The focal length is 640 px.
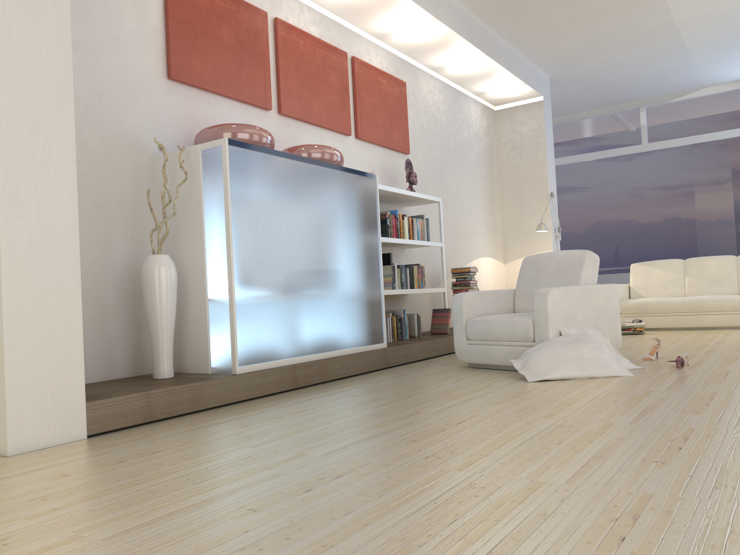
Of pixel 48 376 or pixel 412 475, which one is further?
pixel 48 376

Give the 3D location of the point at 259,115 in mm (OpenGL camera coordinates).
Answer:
(-868, 1278, -5050)

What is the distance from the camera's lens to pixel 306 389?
162 inches

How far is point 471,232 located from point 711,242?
4.41 meters

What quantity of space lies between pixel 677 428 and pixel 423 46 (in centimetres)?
541

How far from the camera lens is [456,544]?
4.77 feet

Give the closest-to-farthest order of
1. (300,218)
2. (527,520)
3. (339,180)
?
(527,520), (300,218), (339,180)

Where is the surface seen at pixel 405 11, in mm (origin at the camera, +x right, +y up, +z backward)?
(330, 2497, -6026)

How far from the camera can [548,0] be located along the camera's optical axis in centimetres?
672

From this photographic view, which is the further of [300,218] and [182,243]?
[300,218]

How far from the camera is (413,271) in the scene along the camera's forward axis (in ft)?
20.3

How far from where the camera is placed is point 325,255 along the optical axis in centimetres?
453

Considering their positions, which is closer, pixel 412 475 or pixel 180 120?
pixel 412 475

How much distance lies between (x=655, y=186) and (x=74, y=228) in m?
15.6

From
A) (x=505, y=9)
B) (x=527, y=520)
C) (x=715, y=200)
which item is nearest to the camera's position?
(x=527, y=520)

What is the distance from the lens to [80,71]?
3.77 meters

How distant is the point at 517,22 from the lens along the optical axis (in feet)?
23.7

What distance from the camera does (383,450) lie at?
238 centimetres

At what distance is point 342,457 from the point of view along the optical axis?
7.59 feet

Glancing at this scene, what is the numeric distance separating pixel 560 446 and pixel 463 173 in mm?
6248

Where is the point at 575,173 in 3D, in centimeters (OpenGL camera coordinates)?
(501, 254, -1561)

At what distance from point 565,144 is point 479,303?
12.3 meters

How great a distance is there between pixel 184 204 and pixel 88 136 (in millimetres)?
664
